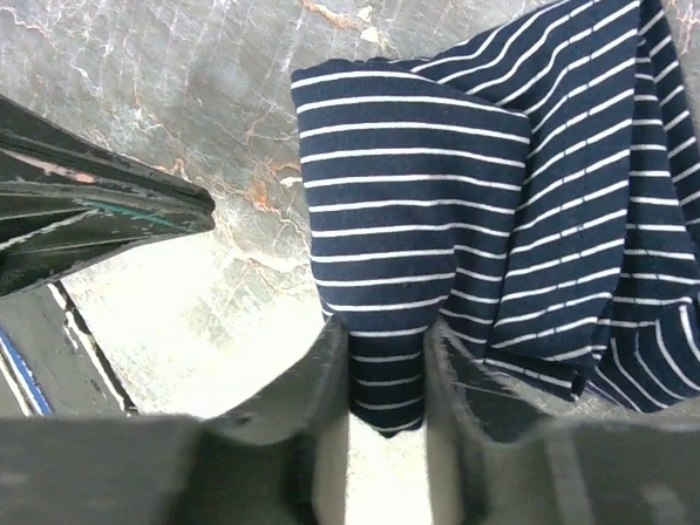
Relative to the camera, the spot at pixel (x=509, y=245) sits at a depth of 0.135 m.
Looking through the camera, the spot at pixel (x=8, y=217) is about 0.163 m away.
Comparing the spot at pixel (x=367, y=286) and the spot at pixel (x=387, y=520), the more distant object is the spot at pixel (x=387, y=520).
